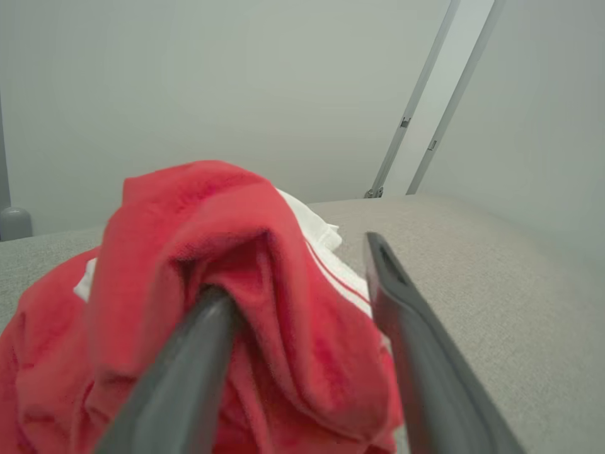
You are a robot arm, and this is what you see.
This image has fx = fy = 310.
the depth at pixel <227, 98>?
approx. 61.4 cm
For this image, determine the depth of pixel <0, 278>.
approx. 22.5 cm
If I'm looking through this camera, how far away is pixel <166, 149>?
approx. 58.9 cm
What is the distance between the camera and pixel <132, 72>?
approx. 48.2 cm
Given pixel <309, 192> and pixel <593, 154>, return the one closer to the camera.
pixel <593, 154>
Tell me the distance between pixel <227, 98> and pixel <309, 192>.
approx. 41.2 cm
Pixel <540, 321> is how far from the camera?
approx. 34.6 cm
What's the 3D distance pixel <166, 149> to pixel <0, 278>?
approx. 41.0 cm
